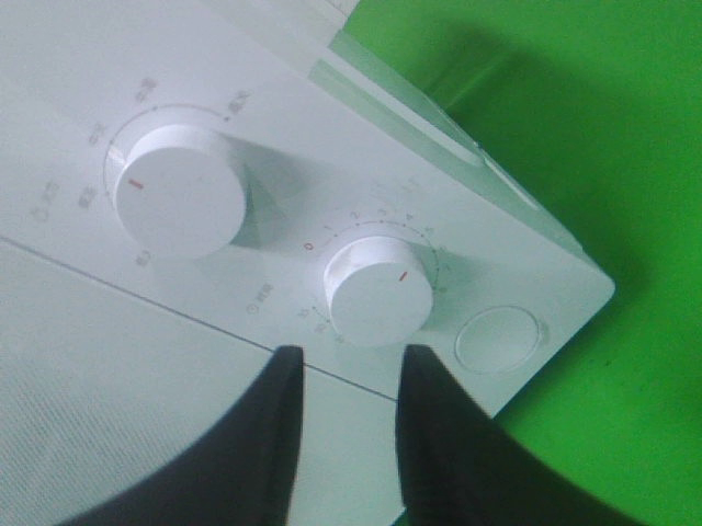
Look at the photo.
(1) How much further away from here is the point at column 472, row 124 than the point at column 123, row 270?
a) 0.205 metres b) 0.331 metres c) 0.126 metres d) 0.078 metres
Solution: a
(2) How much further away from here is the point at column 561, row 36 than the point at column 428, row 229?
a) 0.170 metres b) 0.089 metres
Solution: a
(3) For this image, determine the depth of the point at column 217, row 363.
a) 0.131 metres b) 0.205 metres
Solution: b
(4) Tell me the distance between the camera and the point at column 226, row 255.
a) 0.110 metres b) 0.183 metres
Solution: b
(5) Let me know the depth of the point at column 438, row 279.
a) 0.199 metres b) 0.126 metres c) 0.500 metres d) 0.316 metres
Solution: a
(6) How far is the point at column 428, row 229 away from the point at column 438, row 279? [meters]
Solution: 0.021 metres.
